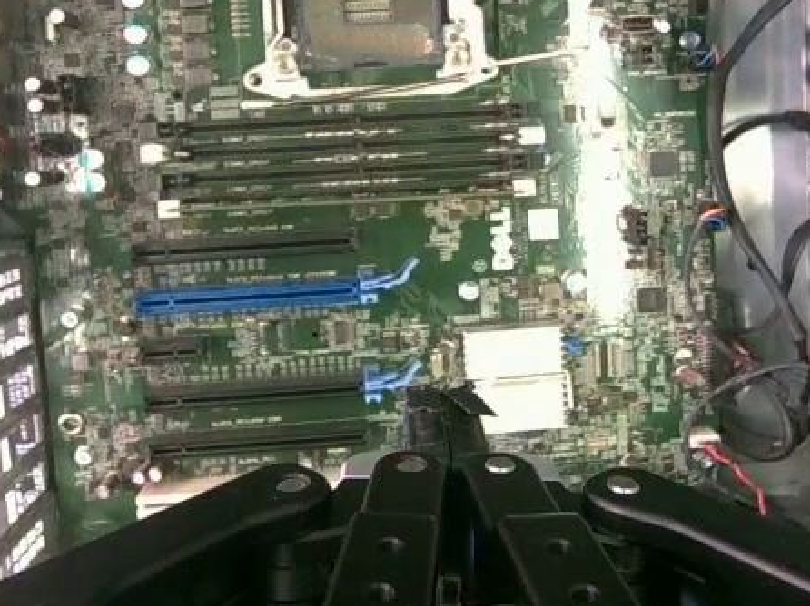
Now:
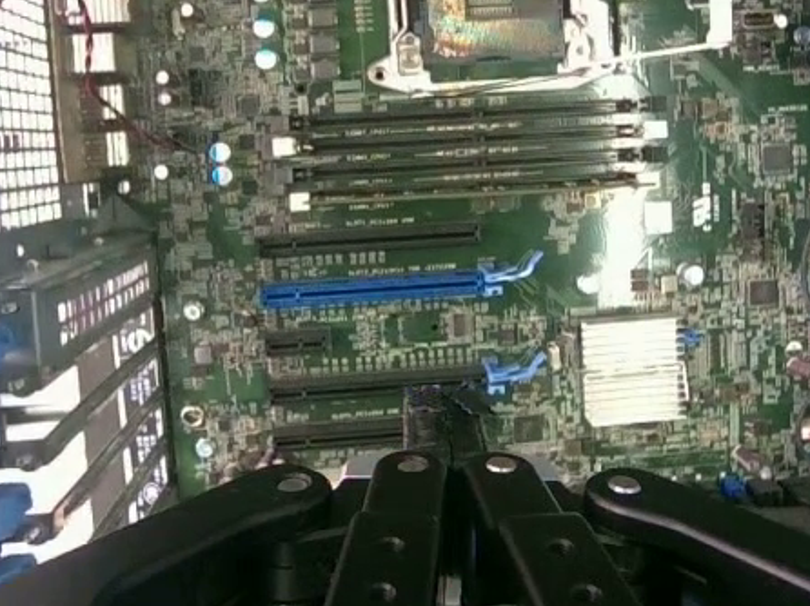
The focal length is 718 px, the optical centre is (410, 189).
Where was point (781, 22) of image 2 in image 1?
[663, 27]
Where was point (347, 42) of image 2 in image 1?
[224, 48]
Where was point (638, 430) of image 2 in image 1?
[524, 439]
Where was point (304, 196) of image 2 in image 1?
[172, 203]
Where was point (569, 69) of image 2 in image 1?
[448, 75]
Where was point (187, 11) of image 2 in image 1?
[58, 18]
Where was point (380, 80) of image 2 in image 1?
[256, 86]
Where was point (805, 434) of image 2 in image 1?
[693, 443]
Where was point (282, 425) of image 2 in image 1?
[162, 433]
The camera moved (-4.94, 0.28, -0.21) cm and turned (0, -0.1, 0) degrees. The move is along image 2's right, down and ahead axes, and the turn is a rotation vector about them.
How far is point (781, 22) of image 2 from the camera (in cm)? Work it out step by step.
In image 1: (663, 27)
Lens distortion: small
Without the rotation = (663, 27) rotated by (0, 0.1, 0) degrees = (664, 27)
Parallax in x = 664 - 781 = -117 px
Pixels from centre = 664 - 410 = 254 px
Depth = (focal length * move right - pixels from centre * move ahead) / parallax = (718 * (-4.94) - 254 * (-0.21)) / (-117) = (-3546.92 - (-53.34)) / (-117) = -3493.58 / (-117) = 29.9 cm
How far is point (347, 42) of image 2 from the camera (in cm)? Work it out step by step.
In image 1: (224, 48)
Lens distortion: small
Without the rotation = (224, 48) rotated by (0, 0.1, 0) degrees = (225, 48)
Parallax in x = 225 - 347 = -122 px
Pixels from centre = 225 - 410 = -185 px
Depth = (focal length * move right - pixels from centre * move ahead) / parallax = (718 * (-4.94) - (-185) * (-0.21)) / (-122) = (-3546.92 - 38.85) / (-122) = -3585.77 / (-122) = 29.4 cm
